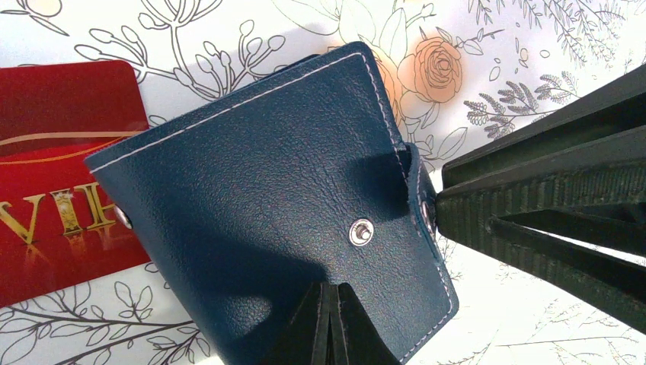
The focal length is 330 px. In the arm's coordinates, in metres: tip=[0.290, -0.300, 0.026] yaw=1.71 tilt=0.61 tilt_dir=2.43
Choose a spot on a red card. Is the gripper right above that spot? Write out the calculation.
Red card: pixel (53, 189)
Spot straight below the gripper: (305, 280)
Gap right in the picture ~ -0.067 m
Gap up in the picture ~ 0.034 m
Picture right, in the arm's axes = (cos(yaw), sin(yaw)) = (cos(1.71), sin(1.71)) = (-0.139, 0.990)
Picture up, in the arm's axes = (-sin(yaw), cos(yaw)) = (-0.990, -0.139)
Move = gap right * picture right + gap up * picture up = -0.067 * (-0.139, 0.990) + 0.034 * (-0.990, -0.139) = (-0.024, -0.071) m
Target = tip + move = (0.290, -0.300) + (-0.024, -0.071) = (0.266, -0.371) m
Length of the move = sqrt((-0.024)**2 + (-0.071)**2) = 0.075 m
Lined up (within 0.02 m)? 0.075 >= 0.02, so no
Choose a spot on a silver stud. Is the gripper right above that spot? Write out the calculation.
Silver stud: pixel (361, 231)
Spot straight below the gripper: (305, 280)
Gap right in the picture ~ 0.012 m
Gap up in the picture ~ 0.019 m
Picture right, in the arm's axes = (cos(yaw), sin(yaw)) = (cos(1.71), sin(1.71)) = (-0.139, 0.990)
Picture up, in the arm's axes = (-sin(yaw), cos(yaw)) = (-0.990, -0.139)
Move = gap right * picture right + gap up * picture up = 0.012 * (-0.139, 0.990) + 0.019 * (-0.990, -0.139) = (-0.020, 0.009) m
Target = tip + move = (0.290, -0.300) + (-0.020, 0.009) = (0.270, -0.291) m
Length of the move = sqrt((-0.020)**2 + 0.009**2) = 0.022 m
Lined up (within 0.02 m)? 0.022 >= 0.02, so no
